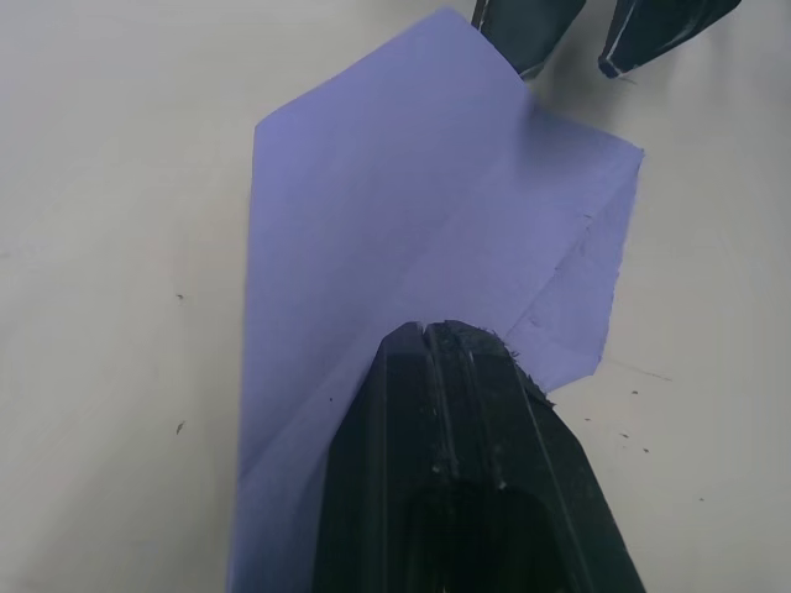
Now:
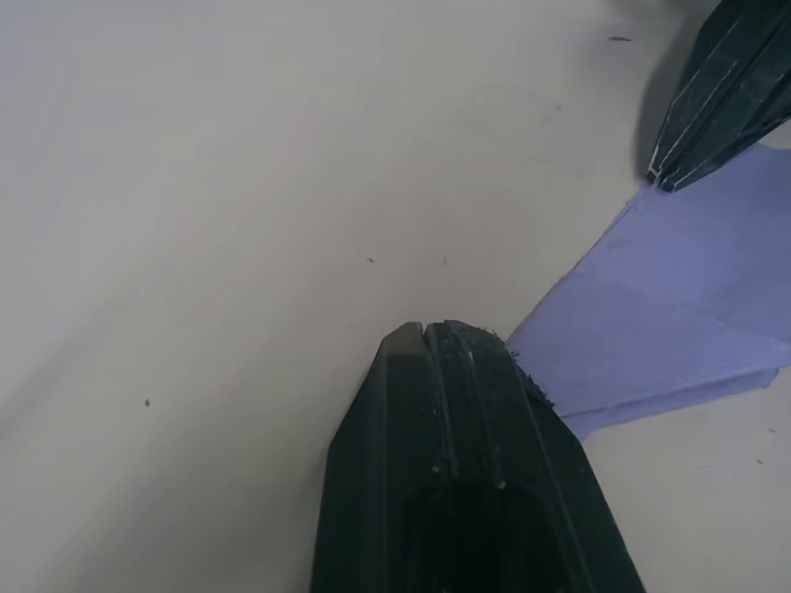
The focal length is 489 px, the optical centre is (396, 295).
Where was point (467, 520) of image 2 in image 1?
on the gripper
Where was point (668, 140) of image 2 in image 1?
moved
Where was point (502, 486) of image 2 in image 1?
on the gripper
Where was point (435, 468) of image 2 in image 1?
on the gripper
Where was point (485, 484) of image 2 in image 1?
on the gripper
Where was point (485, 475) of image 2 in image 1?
on the gripper
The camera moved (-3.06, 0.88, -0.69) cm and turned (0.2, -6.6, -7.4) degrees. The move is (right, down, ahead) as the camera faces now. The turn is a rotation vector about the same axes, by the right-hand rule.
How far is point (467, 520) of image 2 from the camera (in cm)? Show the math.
In image 1: it moves with the camera, so can't triangulate
Depth ≈ 5.5 cm
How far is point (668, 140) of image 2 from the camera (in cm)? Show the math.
In image 1: it moved, so can't triangulate
Depth ≈ 11.7 cm
